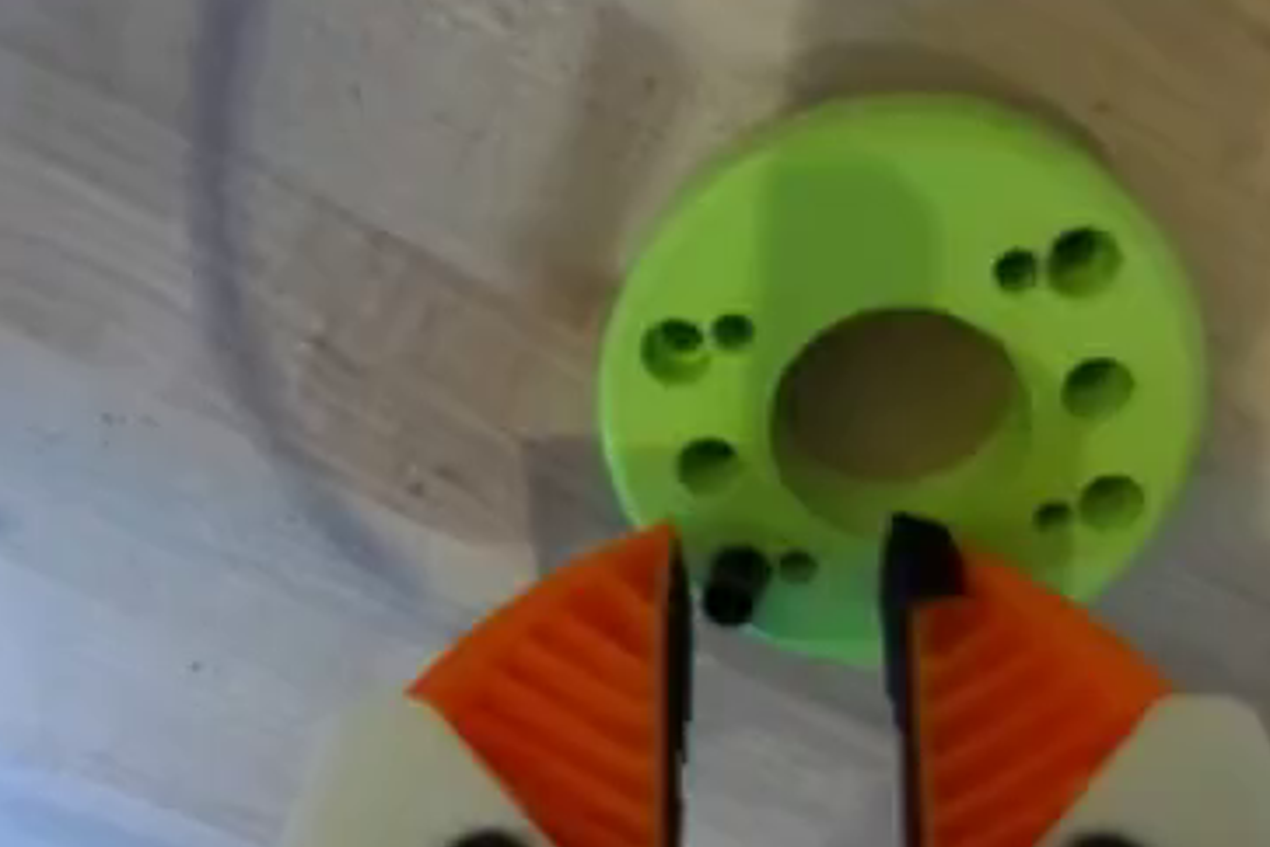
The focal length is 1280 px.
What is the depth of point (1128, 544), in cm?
21.2
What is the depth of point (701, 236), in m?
0.20
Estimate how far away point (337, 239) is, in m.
0.20
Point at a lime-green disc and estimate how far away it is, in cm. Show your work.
Pixel: (911, 201)
Opposite edges: (607, 457), (1186, 282)
Span in the image = √((1186 − 607)² + (457 − 282)²) = 605 px
Actual span ≈ 9.3 cm
Distance = focal length × actual span ÷ span in the image = 1280 × 9.3 ÷ 605 = 19.7 cm
